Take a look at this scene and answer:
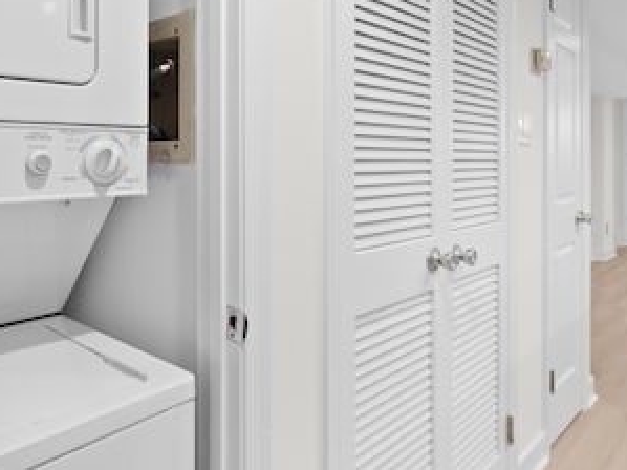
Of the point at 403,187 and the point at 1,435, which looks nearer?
the point at 1,435

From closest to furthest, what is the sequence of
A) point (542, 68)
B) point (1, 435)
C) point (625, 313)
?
point (1, 435) → point (542, 68) → point (625, 313)

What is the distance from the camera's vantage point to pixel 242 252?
0.97m

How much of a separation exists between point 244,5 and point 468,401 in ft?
4.71

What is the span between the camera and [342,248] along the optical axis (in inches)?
49.1

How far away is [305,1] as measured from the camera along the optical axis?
109cm

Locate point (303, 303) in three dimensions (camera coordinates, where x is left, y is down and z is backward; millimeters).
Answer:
(24, 130, -1160)

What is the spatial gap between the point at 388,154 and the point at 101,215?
69 cm

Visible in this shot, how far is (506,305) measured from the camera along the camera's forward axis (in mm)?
2040

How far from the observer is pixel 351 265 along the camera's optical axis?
1284 mm

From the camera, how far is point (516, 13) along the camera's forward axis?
2.00m

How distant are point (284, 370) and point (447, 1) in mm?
1110

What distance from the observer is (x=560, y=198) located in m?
2.56

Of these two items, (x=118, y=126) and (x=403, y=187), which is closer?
(x=118, y=126)

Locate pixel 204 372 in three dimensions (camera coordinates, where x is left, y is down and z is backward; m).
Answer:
(0.19, 0.24, -1.02)

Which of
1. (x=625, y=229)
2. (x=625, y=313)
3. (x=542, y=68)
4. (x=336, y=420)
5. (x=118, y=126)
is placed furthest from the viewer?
(x=625, y=229)

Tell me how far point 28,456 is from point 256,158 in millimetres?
544

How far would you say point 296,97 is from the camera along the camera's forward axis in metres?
1.10

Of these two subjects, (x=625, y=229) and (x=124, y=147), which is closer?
(x=124, y=147)

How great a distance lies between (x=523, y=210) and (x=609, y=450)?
120cm

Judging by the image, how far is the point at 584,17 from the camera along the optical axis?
8.96ft

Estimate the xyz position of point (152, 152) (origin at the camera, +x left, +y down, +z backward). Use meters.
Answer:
(0.32, -0.17, -1.08)

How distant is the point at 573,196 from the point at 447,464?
1543mm
